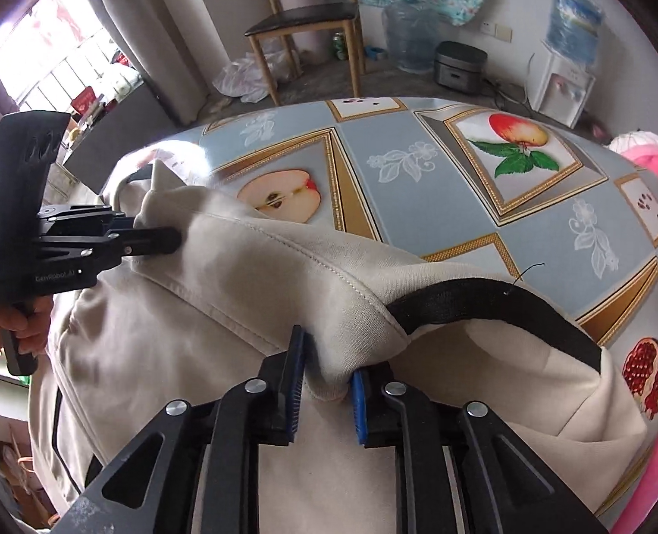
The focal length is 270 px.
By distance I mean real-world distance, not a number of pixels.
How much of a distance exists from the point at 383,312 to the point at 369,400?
2.9 centimetres

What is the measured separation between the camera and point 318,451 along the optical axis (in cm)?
10.3

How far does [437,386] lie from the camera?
10.2 cm

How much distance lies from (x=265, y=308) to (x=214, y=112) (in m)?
1.393

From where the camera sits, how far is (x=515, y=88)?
848 millimetres

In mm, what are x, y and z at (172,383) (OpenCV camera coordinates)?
(-86, 63, 117)

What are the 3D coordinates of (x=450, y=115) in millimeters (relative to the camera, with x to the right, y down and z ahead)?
(101, -126, 176)

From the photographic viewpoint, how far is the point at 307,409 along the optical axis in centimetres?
11.3

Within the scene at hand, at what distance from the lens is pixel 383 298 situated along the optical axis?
0.089m

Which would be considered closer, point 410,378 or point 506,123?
point 410,378

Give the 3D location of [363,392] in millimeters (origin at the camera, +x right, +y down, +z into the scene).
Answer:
(11, 40, 78)

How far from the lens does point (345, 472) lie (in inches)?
3.79

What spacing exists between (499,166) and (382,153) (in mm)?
83

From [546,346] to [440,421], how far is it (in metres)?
0.070

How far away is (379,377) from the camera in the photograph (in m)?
0.084

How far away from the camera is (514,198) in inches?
5.10

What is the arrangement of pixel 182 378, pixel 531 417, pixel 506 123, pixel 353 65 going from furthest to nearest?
pixel 353 65 → pixel 506 123 → pixel 182 378 → pixel 531 417

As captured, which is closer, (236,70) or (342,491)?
(342,491)

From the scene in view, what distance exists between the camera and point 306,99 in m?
0.982

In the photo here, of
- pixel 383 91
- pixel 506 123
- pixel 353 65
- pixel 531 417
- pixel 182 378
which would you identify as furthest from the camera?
pixel 383 91

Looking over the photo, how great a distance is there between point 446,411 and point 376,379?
1.06 inches

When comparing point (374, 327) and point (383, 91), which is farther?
point (383, 91)

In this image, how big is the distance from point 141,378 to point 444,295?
0.168 m
